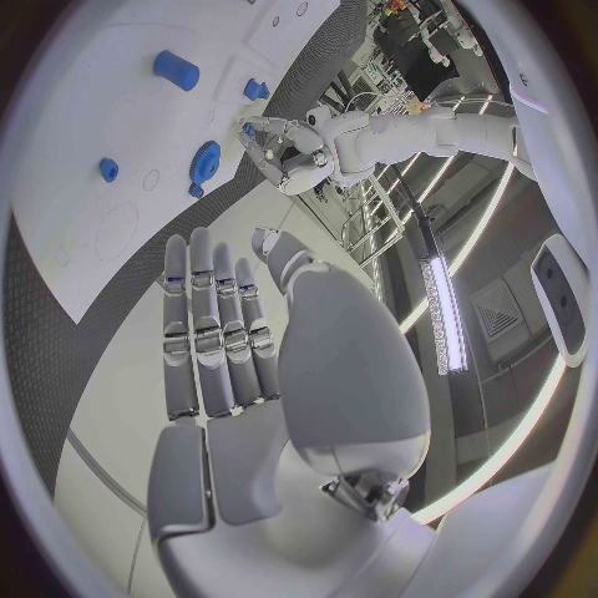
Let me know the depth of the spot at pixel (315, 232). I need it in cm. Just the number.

119.0

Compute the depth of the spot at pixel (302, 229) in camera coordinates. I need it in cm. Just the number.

116.7

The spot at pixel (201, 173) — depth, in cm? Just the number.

21.1

